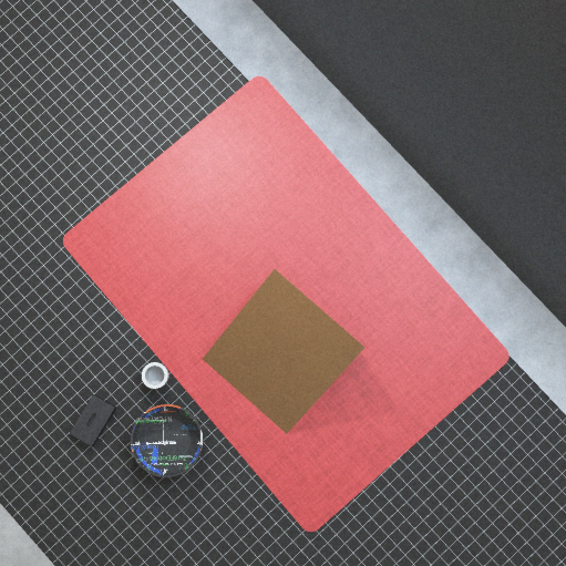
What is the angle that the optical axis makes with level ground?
approx. 83°
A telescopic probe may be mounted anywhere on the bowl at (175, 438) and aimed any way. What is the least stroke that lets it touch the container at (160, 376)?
approx. 2.4 centimetres
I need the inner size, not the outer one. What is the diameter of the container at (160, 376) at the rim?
approx. 2.7 centimetres
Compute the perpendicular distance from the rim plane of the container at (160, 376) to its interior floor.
approx. 2.0 centimetres
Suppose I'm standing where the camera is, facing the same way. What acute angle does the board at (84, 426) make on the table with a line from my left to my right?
approx. 60°
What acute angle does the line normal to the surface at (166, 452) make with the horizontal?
approx. 90°
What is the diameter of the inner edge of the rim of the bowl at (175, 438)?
approx. 9.3 centimetres
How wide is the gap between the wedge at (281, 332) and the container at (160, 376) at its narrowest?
approx. 5.0 centimetres
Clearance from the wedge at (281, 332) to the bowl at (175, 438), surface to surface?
approx. 6.9 centimetres
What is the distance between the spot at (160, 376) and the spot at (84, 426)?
approx. 12.3 centimetres
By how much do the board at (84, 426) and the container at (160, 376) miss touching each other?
approx. 5.3 centimetres
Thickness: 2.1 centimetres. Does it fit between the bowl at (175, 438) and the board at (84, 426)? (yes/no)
yes
